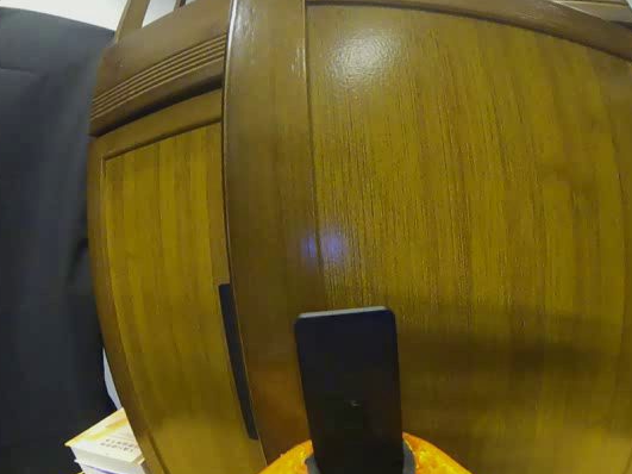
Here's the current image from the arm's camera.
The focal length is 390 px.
More than 0.11 m between the camera and the surface at column 349, row 42? Yes.
Looking at this photo, what's the depth of the surface at column 280, row 112? Roughly 0.152 m.
which is deeper the surface at column 76, row 278 or the surface at column 298, row 191 The surface at column 76, row 278.
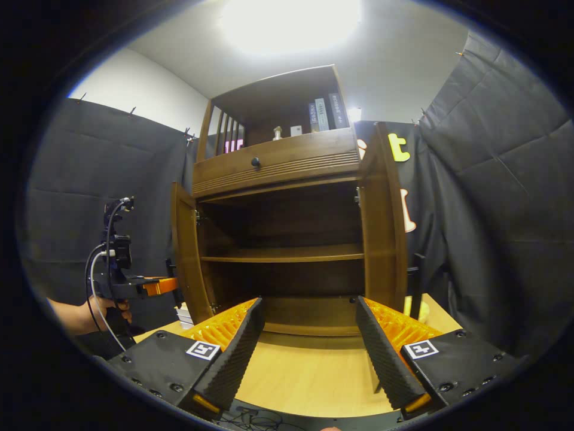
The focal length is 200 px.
More than 1 m between the camera and the surface at column 338, row 116? No.
Looking at this photo, what's the depth of the surface at column 399, row 107? Roughly 1.235 m.
which is deeper the surface at column 276, row 355 or the surface at column 362, row 175 The surface at column 276, row 355.
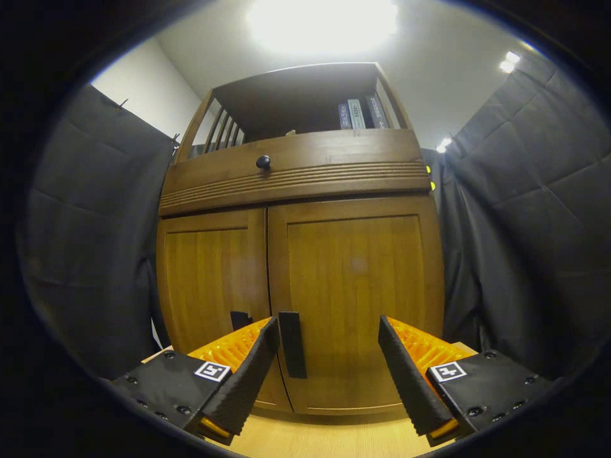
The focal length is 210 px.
More than 0.9 m between the camera and the surface at column 168, row 169? No.
Looking at this photo, what's the depth of the surface at column 175, row 172? Roughly 0.390 m.
which is deeper the surface at column 494, row 252 or the surface at column 188, row 156 The surface at column 494, row 252.
